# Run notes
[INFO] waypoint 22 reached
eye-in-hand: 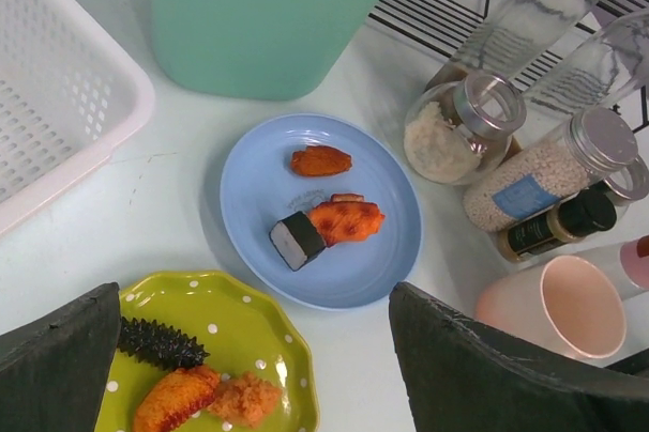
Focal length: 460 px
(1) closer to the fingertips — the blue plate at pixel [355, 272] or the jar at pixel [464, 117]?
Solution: the blue plate
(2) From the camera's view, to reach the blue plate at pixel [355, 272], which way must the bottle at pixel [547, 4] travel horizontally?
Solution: left
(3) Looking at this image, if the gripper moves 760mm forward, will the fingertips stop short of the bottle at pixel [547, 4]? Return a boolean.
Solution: false
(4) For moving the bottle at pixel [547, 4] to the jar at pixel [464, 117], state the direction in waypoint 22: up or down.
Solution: down
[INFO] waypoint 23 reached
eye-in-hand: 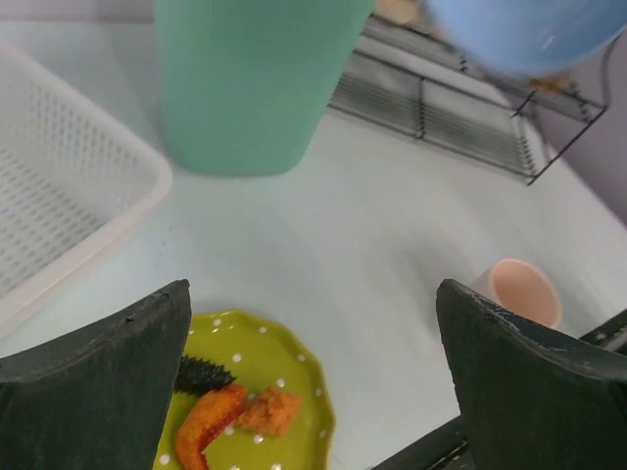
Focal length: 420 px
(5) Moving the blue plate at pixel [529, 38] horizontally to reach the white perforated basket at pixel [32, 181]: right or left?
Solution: left
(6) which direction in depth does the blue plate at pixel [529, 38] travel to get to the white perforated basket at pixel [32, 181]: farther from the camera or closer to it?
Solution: farther
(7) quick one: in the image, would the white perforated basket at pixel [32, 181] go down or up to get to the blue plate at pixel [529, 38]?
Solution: up
